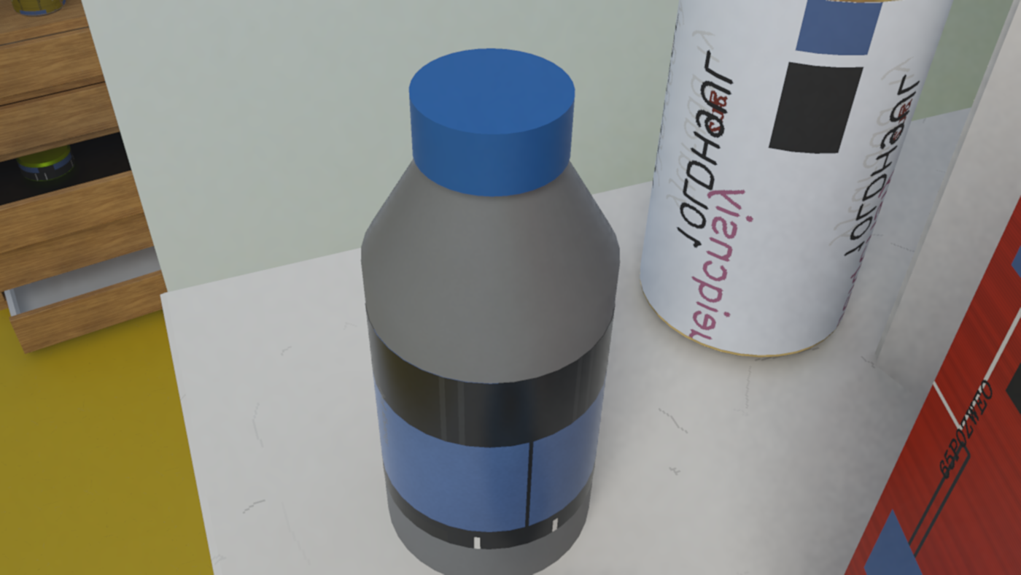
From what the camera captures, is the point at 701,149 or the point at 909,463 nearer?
the point at 909,463

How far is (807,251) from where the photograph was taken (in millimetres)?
260

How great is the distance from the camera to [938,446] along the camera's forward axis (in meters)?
0.130

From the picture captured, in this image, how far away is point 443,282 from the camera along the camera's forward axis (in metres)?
0.177

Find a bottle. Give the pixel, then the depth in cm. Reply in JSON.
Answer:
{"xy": [489, 319], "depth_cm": 17.7}

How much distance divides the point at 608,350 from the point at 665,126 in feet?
0.287

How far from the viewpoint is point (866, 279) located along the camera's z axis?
12.64 inches

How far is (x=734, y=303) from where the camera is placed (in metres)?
0.276

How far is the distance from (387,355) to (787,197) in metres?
0.117

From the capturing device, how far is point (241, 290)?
12.25 inches

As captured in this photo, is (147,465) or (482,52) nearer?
(482,52)

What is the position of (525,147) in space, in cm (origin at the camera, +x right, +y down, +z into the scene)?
(0.3, -2.4, 16.5)

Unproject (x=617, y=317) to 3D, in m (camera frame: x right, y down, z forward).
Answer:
(0.034, 0.010, 0.305)

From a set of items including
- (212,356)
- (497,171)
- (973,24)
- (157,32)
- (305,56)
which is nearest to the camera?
(497,171)

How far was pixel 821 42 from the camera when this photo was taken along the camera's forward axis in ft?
0.719

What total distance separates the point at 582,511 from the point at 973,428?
129 millimetres

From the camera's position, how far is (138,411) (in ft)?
4.910

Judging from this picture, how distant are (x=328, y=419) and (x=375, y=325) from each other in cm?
8.7
